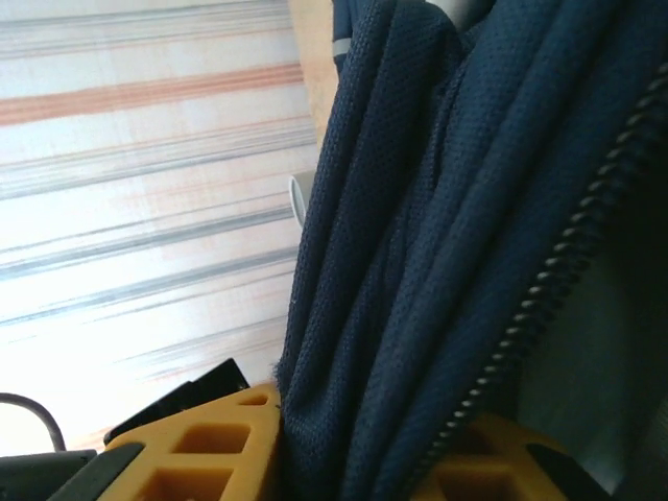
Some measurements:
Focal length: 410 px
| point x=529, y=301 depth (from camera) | 4.9 cm |
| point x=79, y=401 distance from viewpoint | 65.7 cm |
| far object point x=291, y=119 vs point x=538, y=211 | point x=291, y=119 |
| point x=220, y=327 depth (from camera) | 70.2 cm |
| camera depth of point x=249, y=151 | 68.6 cm |
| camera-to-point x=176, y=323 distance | 68.3 cm |
